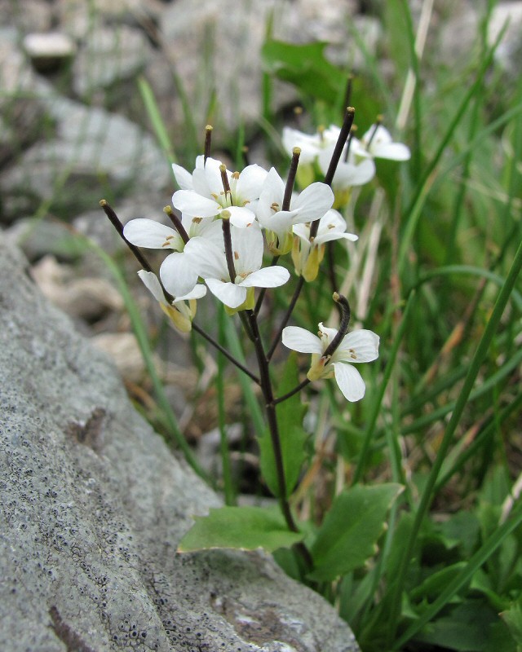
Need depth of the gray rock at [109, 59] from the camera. About 51.9 cm from the camera.
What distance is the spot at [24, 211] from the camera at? 42.1 cm, roughly.
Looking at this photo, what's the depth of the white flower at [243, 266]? Roughly 17.3 cm.
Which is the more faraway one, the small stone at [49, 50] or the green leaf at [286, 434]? I think the small stone.
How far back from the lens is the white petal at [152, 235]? That's 17.1 cm.
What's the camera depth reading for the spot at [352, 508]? Approximately 20.6 cm.
